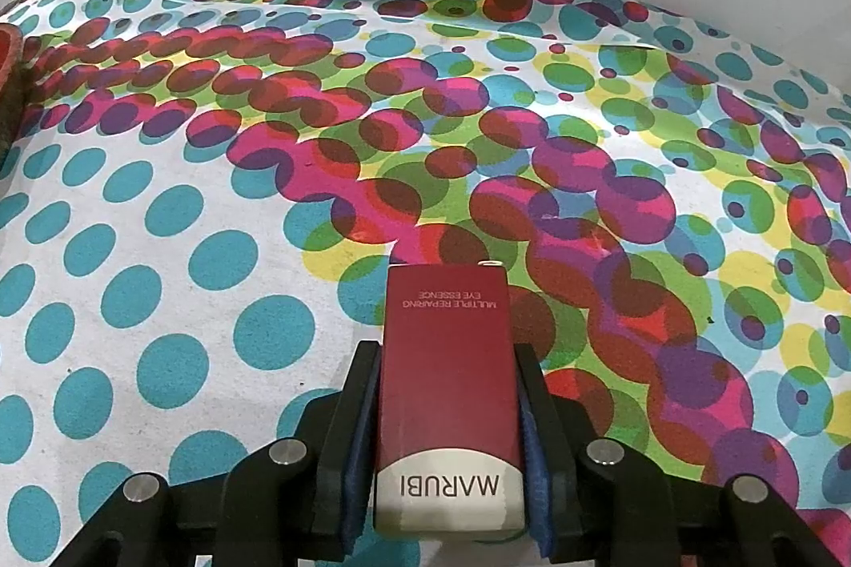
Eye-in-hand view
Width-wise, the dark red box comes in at 0.029 m.
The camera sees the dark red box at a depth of 0.100 m.
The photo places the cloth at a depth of 0.130 m.
